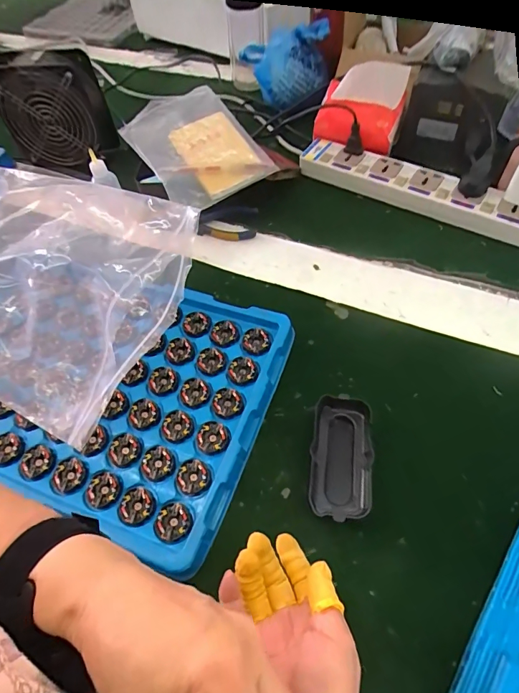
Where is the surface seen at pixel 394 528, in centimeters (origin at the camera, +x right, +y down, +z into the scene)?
(11.8, 15.9, 35.4)

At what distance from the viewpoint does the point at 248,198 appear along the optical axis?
559 millimetres

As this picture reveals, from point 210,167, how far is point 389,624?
530 mm

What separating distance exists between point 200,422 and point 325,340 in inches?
6.63

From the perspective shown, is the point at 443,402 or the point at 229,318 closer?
the point at 443,402

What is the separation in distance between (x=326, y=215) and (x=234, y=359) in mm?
276

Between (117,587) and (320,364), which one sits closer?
(117,587)

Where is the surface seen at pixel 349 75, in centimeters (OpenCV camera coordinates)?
(13.2, -39.8, 59.6)

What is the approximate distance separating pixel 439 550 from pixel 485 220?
15.65 inches

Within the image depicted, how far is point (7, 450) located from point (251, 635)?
1.088 feet

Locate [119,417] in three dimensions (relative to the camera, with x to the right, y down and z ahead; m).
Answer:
(-0.144, 0.073, 0.417)

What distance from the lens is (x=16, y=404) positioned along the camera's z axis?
424 mm

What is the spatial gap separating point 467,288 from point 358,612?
1.204 ft

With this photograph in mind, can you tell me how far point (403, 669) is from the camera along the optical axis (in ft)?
1.008

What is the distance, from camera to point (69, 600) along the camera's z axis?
7.78 inches

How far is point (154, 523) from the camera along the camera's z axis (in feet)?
1.175

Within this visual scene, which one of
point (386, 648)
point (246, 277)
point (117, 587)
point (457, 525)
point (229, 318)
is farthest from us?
point (246, 277)

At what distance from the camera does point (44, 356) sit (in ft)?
1.513

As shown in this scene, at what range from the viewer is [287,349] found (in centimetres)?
45.0

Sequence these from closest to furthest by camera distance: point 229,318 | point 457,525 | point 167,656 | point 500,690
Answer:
point 167,656
point 500,690
point 457,525
point 229,318

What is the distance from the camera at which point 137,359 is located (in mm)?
448

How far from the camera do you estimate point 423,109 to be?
609 mm
